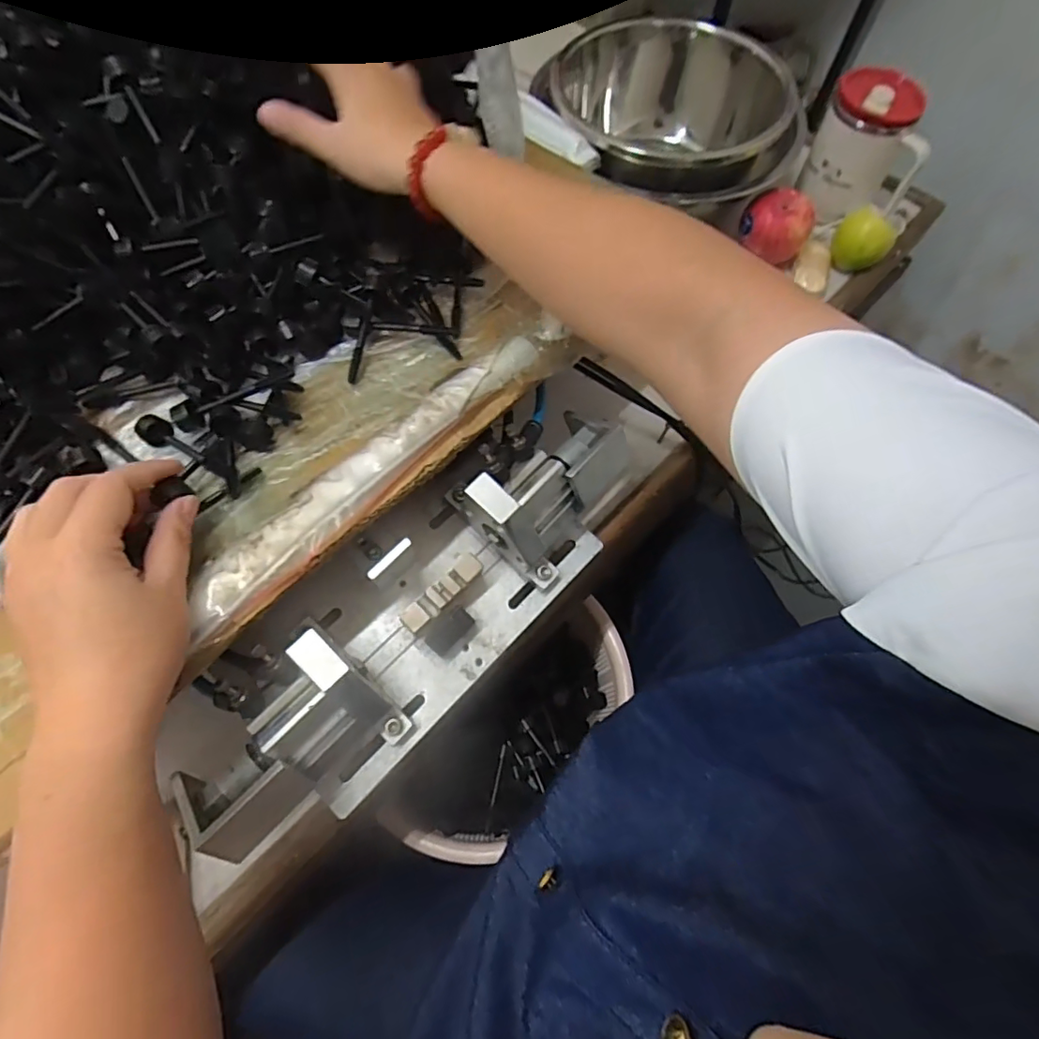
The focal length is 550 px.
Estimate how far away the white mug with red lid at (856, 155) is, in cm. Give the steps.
Opposite edges: (892, 68), (828, 224)
True span ≈ 17.7 cm
Apparent span = √((892 − 828)² + (224 − 68)²) = 169 px
Depth = focal length × true span ÷ apparent span = 550 × 17.7 ÷ 169 = 57.6 cm
